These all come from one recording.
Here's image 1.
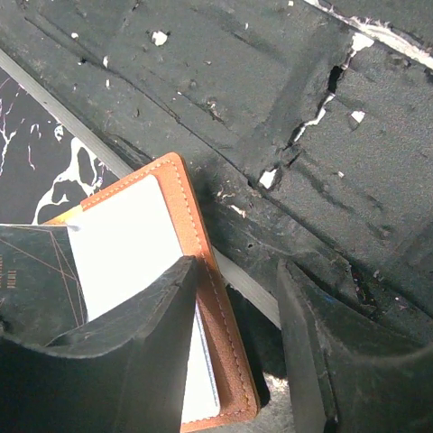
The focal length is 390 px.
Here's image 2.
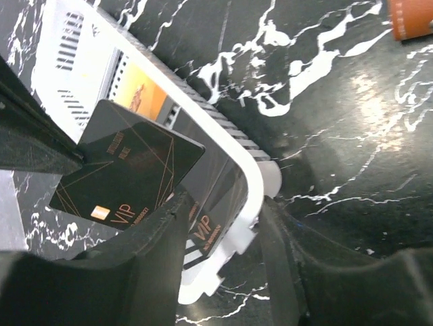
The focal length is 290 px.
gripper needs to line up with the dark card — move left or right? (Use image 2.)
Left

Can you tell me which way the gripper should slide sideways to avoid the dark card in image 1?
Right

